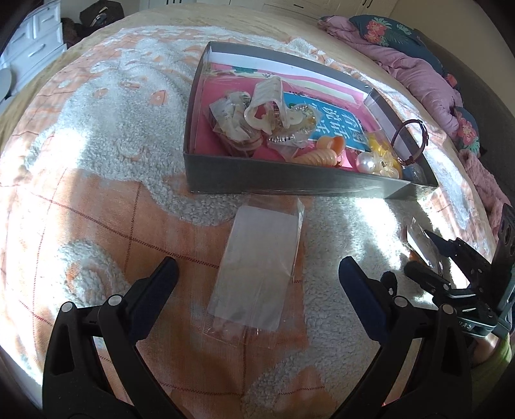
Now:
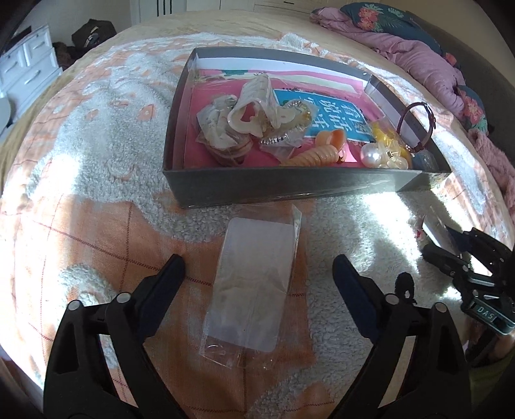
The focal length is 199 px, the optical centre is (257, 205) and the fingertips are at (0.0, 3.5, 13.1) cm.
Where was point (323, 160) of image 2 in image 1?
[324, 162]
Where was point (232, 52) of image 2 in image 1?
[243, 50]
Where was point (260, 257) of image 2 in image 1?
[267, 243]
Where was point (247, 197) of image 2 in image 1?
[253, 188]
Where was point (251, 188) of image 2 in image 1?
[261, 180]
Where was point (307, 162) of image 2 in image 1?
[310, 162]
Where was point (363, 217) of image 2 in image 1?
[354, 217]
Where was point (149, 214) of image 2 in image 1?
[157, 195]
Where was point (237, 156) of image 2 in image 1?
[249, 150]
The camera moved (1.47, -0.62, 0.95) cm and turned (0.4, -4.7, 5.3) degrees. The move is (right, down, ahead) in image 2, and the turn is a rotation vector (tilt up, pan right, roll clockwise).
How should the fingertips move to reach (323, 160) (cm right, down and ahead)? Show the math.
In image 1: (324, 162)
Lens distortion: small
Corrected for the turn = (324, 162) rotated by (-0.4, 4.7, -5.3) degrees = (338, 155)
Parallax in x = 338 - 323 = 15 px
Pixels from centre = 338 - 257 = 81 px
Depth = (focal length * move right - pixels from centre * move ahead) / parallax = (199 * 1.47 - 81 * 0.95) / 15 = (292.53 - 76.95) / 15 = 215.58 / 15 = 14.4 cm
Right of the camera ≈ 5.1 cm
Down from the camera ≈ -3.4 cm
From the fingertips = (right, down, depth) - fingertips = (5.1, -3.4, 14.4) - (0.0, 3.5, 13.1) = (5.1, -6.9, 1.3) cm
Is that point where the fingertips would close? no
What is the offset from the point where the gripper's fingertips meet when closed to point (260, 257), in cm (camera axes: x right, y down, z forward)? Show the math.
In image 1: (267, 243)
Lens distortion: small
Corrected for the turn = (267, 243) rotated by (-0.4, 4.7, -5.3) degrees = (287, 243)
Parallax in x = 287 - 260 = 27 px
Pixels from centre = 287 - 257 = 30 px
Depth = (focal length * move right - pixels from centre * move ahead) / parallax = (199 * 1.47 - 30 * 0.95) / 27 = (292.53 - 28.5) / 27 = 264.03 / 27 = 9.8 cm
Right of the camera = (x - centre x) * depth / focal length = (260 - 257) * 9.8 / 199 = 0.1 cm
Down from the camera = (y - centre y) * depth / focal length = (257 - 205) * 9.8 / 199 = 2.6 cm
From the fingertips = (right, down, depth) - fingertips = (0.1, 2.6, 9.8) - (0.0, 3.5, 13.1) = (0.1, -0.9, -3.3) cm
Is that point where the fingertips would close? maybe
